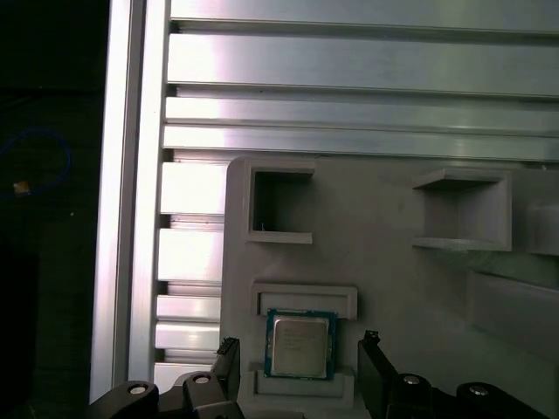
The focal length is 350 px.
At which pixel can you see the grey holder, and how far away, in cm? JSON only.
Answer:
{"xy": [393, 289], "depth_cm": 19.9}

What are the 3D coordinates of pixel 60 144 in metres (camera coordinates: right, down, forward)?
(-0.690, -0.221, 1.086)

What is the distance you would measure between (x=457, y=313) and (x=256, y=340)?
117 mm

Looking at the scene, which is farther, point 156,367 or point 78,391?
point 78,391

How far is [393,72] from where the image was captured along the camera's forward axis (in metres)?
0.211

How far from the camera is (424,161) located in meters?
0.210

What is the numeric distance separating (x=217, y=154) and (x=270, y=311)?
0.321 ft

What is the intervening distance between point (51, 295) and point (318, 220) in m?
1.159

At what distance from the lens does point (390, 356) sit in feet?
0.648

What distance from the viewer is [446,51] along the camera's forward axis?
21.1cm

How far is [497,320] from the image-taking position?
175mm

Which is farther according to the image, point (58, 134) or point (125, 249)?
point (58, 134)

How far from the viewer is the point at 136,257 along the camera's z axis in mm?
209

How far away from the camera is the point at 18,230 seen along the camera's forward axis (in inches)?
42.27

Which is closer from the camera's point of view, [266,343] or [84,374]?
[266,343]

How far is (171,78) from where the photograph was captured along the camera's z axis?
0.212m

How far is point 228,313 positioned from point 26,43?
133.5 centimetres

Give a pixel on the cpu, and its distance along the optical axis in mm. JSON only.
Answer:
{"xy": [299, 345], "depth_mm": 185}

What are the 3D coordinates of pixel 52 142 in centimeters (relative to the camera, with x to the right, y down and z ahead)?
(-71.5, -22.7, 108.7)
